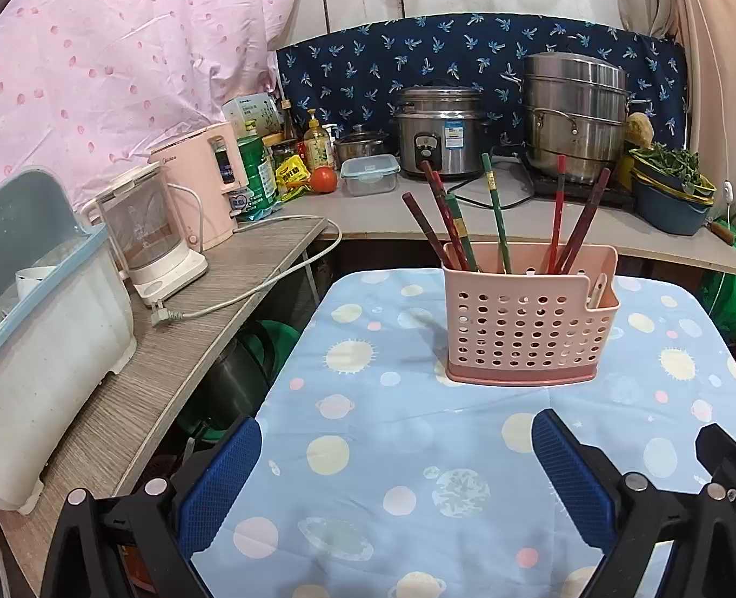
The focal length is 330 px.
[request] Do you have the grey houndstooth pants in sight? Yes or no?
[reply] No
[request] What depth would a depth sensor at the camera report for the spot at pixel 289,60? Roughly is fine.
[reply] 39 inches
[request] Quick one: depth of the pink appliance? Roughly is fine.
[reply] 23 inches
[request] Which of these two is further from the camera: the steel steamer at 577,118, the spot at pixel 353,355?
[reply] The steel steamer at 577,118
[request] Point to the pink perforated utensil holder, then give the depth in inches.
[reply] 528,323, 12 inches
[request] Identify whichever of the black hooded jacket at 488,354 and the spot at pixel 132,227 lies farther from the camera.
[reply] I don't see a black hooded jacket.
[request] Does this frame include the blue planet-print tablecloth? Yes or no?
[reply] Yes
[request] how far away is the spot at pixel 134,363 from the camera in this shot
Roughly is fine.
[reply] 15 inches
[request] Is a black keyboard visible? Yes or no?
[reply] No
